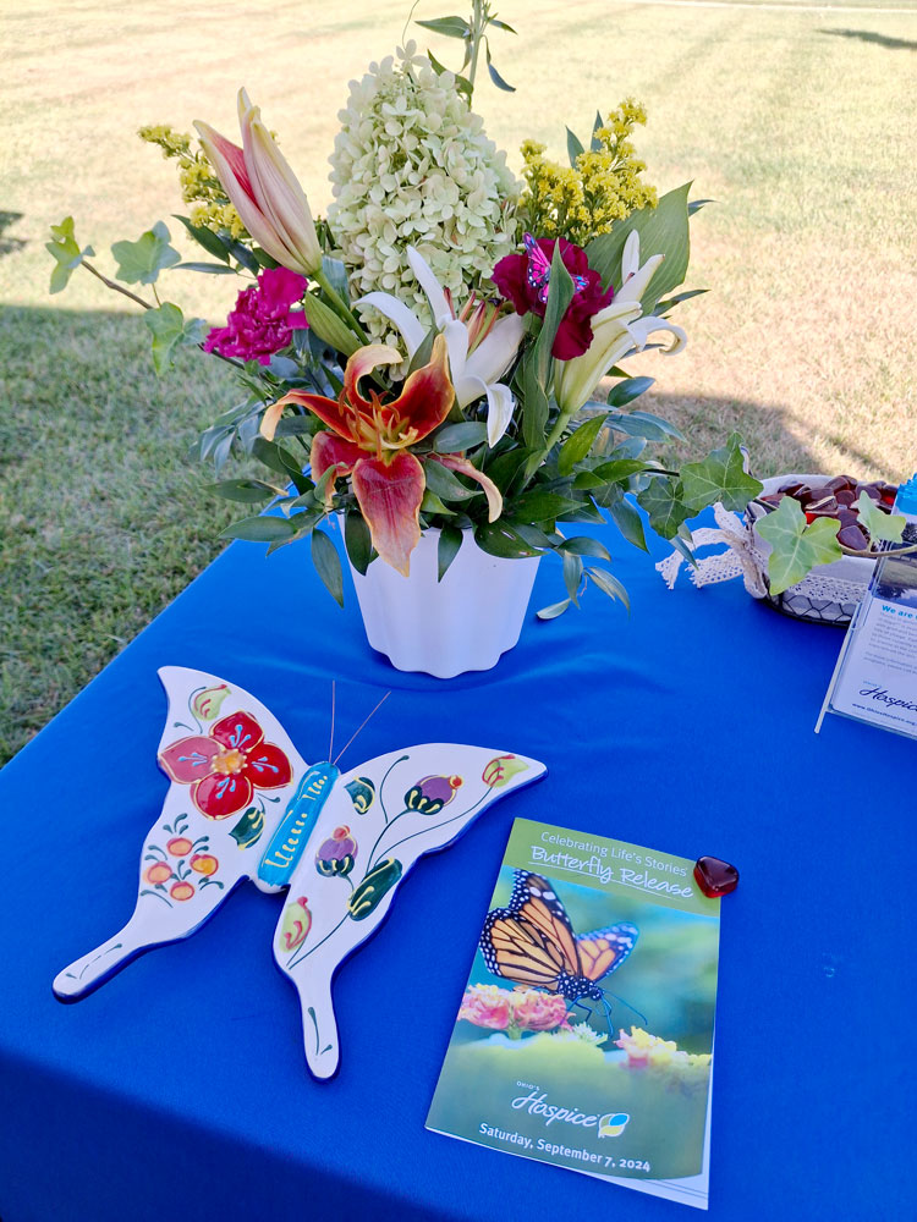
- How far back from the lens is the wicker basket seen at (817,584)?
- The depth is 35.3 inches.
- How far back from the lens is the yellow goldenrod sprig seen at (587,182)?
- The depth is 27.1 inches.
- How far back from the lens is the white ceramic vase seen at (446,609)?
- The depth is 31.9 inches.
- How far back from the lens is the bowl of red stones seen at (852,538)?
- The depth is 33.1 inches.
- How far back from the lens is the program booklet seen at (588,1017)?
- The depth is 25.8 inches.
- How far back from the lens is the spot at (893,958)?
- The depth is 27.4 inches.
